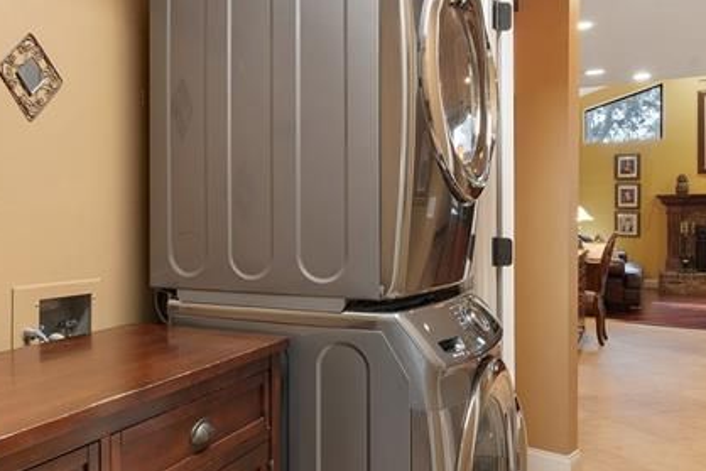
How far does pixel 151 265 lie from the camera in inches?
75.2

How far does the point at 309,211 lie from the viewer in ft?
5.48

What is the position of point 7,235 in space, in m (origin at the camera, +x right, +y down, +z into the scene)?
(-0.83, 0.00, 1.52)

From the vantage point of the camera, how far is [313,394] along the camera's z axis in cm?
167

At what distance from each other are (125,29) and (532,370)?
8.21 ft

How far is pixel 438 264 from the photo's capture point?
1780mm

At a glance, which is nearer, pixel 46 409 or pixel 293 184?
pixel 46 409

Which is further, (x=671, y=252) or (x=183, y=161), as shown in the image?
(x=671, y=252)

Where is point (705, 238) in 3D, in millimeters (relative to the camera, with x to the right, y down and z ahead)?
(5121, 15, 12219)

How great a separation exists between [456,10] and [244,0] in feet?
1.75

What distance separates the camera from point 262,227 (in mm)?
1724

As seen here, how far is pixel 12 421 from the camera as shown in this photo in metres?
0.94

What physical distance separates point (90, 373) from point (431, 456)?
2.47 ft

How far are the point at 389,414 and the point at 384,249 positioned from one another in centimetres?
36

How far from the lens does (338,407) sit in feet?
5.42

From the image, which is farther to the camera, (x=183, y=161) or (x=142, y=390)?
(x=183, y=161)

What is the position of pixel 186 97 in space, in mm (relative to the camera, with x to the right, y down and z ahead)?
(-460, -376, 1818)

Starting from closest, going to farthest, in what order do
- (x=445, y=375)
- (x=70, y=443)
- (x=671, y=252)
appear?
(x=70, y=443), (x=445, y=375), (x=671, y=252)

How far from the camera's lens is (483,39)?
2.01 metres

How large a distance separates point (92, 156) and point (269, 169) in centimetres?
52

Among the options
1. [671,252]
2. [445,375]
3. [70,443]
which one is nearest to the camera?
[70,443]

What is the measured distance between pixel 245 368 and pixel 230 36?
0.84 meters

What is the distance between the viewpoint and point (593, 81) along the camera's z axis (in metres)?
8.42
